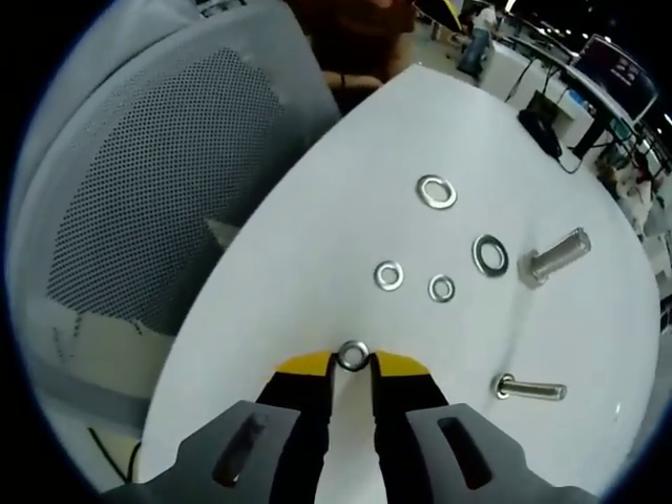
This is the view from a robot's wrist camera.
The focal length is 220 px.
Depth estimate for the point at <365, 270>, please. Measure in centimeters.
14 centimeters.
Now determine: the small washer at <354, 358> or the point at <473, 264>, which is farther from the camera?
The point at <473, 264>.
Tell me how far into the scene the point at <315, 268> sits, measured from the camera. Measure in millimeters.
146 millimeters.
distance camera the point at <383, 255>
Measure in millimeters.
149 millimeters.
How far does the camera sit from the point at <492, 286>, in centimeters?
14 centimeters.
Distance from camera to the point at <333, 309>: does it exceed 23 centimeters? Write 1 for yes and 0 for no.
0
